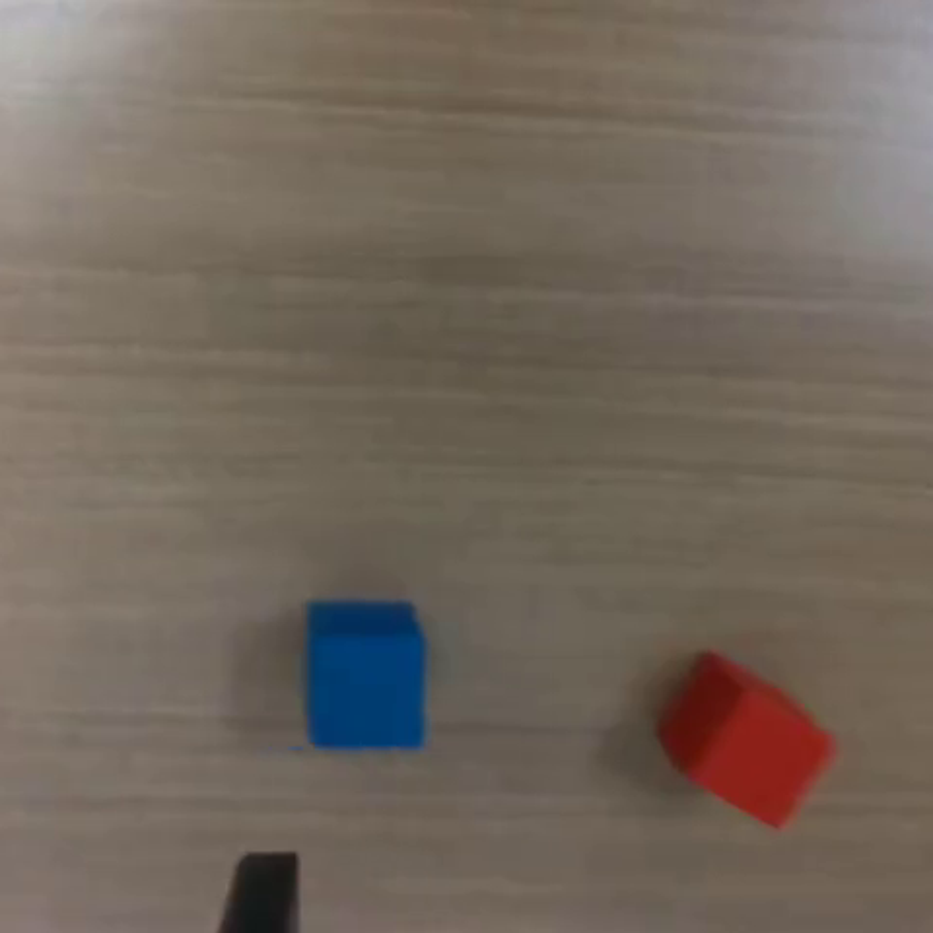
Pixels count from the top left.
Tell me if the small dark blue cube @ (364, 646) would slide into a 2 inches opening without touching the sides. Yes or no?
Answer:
Yes.
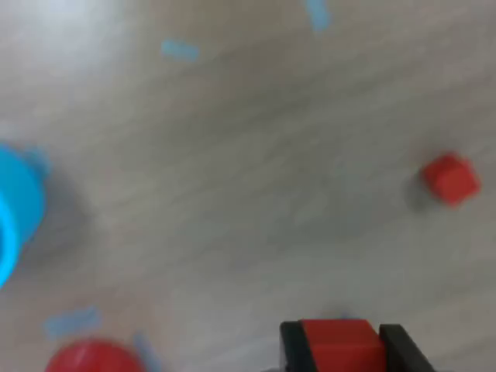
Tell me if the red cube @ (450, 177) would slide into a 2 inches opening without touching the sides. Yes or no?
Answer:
Yes.
